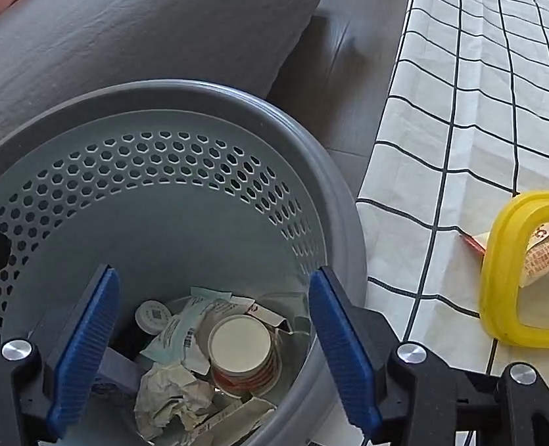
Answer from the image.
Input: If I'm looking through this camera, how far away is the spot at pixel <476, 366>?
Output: 6.2 in
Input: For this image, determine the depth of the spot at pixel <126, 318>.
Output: 16.0 in
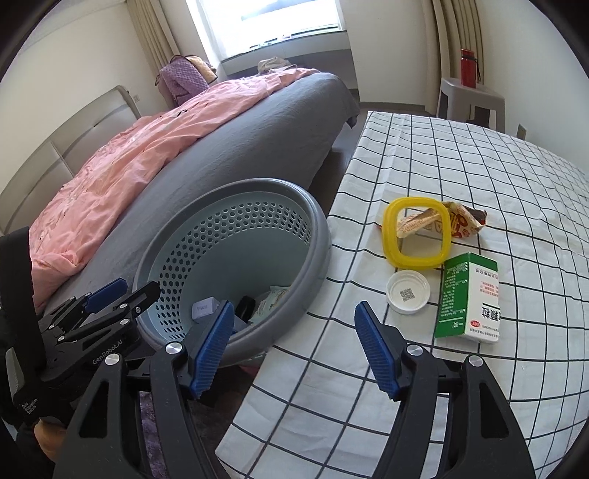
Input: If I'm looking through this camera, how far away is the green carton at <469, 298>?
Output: 5.3 in
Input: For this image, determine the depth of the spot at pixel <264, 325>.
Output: 6.7 in
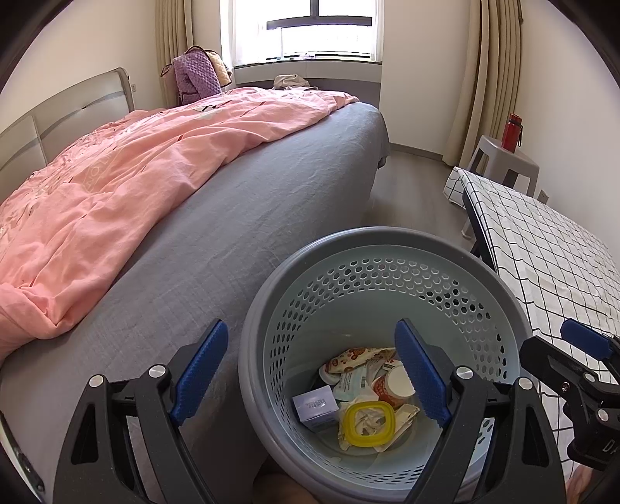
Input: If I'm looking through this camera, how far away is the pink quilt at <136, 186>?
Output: 8.5 in
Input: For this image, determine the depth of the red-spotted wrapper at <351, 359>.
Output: 14.3 in
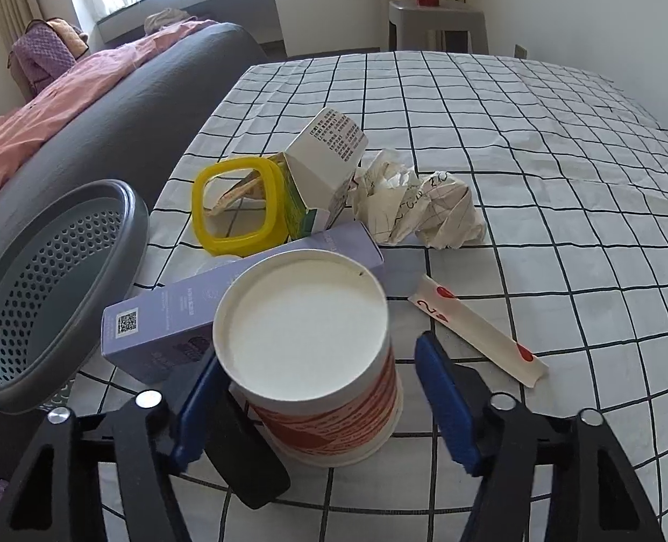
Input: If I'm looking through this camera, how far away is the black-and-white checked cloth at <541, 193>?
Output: 8.8 in
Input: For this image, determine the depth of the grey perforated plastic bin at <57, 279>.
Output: 12.8 in
